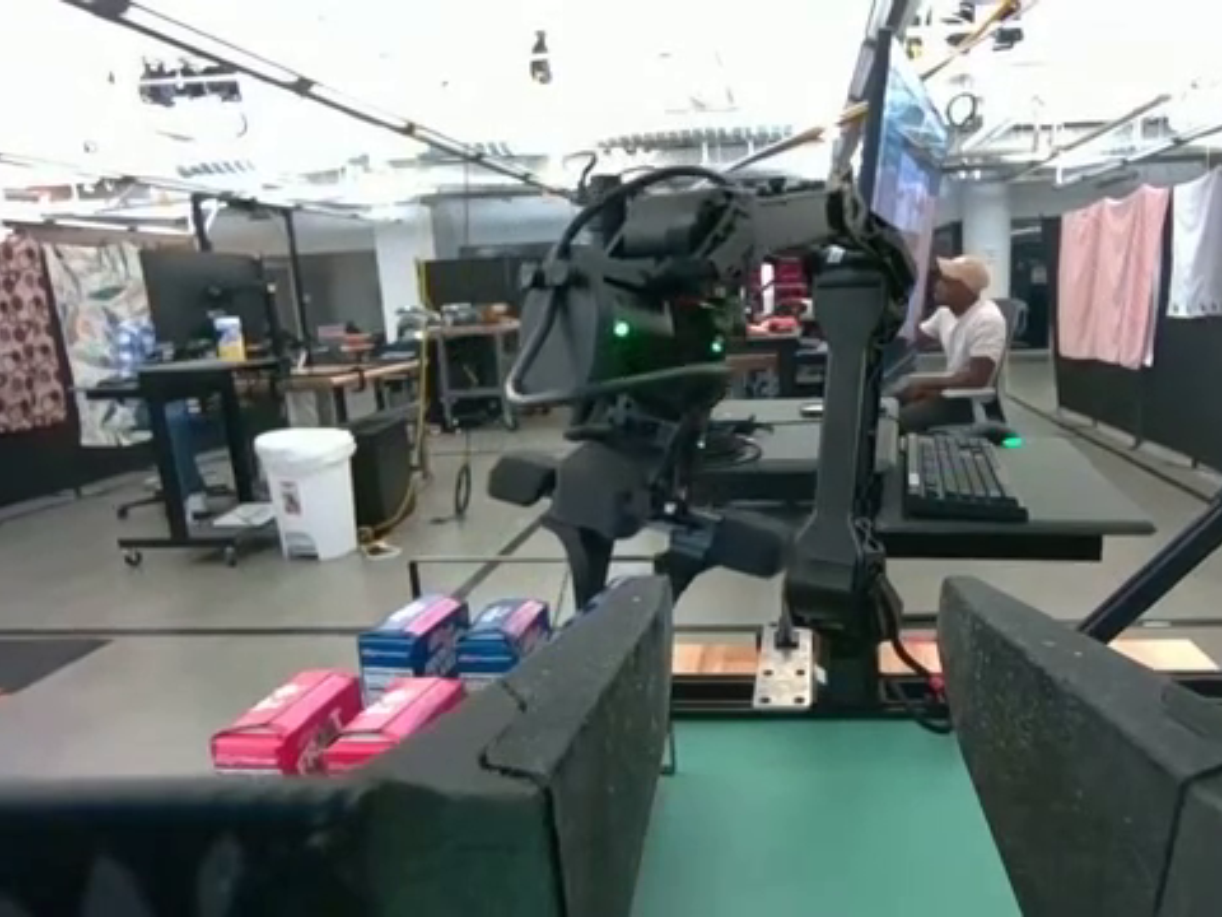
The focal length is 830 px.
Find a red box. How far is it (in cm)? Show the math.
Location: (416, 699)
Opposite edges: (325, 758), (449, 678)
Apparent span = sqrt((449 - 325)^2 + (758 - 678)^2) = 148 px
Physical span: about 7.6 cm
Depth = focal length * physical span / apparent span = 830 * 7.6 / 148 = 42.6 cm
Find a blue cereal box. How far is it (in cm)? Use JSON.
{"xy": [406, 650], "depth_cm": 52.2}
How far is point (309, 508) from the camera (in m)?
3.875
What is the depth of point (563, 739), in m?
0.064
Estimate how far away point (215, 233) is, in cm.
511.5
